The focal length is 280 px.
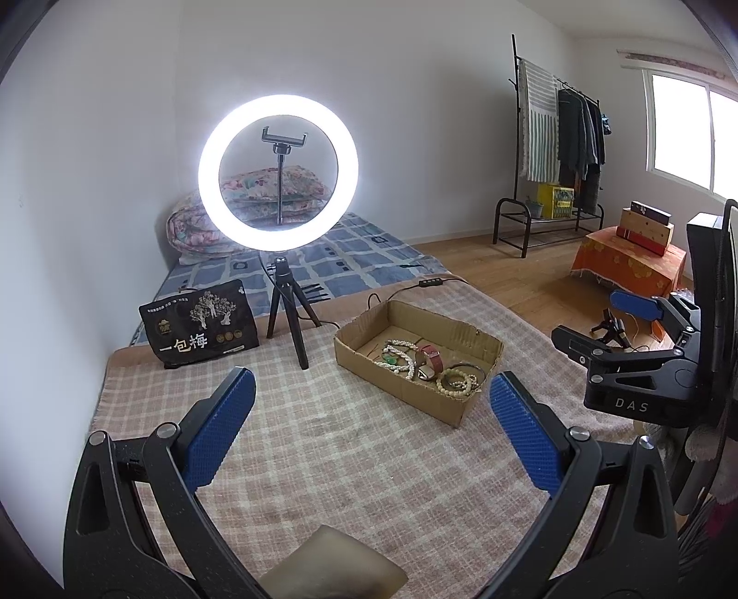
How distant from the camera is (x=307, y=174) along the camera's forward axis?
111.5 cm

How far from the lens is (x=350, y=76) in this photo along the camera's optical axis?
4.423 ft

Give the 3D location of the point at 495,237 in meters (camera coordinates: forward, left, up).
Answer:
(2.031, -0.971, 0.415)

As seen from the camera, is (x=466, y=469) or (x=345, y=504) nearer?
(x=345, y=504)

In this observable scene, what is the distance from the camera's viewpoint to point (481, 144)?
1871mm

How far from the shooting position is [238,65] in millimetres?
1075

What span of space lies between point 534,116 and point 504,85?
0.49 meters

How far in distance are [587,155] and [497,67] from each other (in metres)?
1.00

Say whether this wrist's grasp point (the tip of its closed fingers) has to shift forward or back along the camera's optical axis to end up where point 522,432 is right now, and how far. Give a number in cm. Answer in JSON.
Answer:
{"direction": "back", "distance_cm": 5.0}

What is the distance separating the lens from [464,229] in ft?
7.09

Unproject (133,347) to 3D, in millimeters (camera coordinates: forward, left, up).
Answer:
(500, 573, -137)

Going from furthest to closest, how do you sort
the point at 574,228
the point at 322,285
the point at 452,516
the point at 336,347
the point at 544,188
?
the point at 574,228 → the point at 544,188 → the point at 322,285 → the point at 336,347 → the point at 452,516

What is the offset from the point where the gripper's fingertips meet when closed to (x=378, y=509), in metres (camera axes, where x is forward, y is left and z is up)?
(0.135, -0.010, -0.226)

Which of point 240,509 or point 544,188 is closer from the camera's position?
point 240,509

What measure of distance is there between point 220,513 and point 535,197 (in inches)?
98.87

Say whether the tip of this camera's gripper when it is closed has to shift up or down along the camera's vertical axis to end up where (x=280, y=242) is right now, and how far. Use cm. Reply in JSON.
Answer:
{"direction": "up", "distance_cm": 11.7}

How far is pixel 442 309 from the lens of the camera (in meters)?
0.66

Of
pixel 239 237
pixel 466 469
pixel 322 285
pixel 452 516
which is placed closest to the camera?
pixel 452 516

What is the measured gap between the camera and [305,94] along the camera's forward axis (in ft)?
4.31

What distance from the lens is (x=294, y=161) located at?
1.49 metres

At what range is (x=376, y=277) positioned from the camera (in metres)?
0.86

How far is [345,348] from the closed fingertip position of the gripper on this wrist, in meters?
0.34

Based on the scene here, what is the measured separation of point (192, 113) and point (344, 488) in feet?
5.73

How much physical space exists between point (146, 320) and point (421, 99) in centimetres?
191.5

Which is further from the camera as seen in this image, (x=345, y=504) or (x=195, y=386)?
(x=195, y=386)

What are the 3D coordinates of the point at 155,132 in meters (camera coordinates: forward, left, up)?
(0.841, 0.957, 0.703)

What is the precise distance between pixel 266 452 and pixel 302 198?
1.01 meters
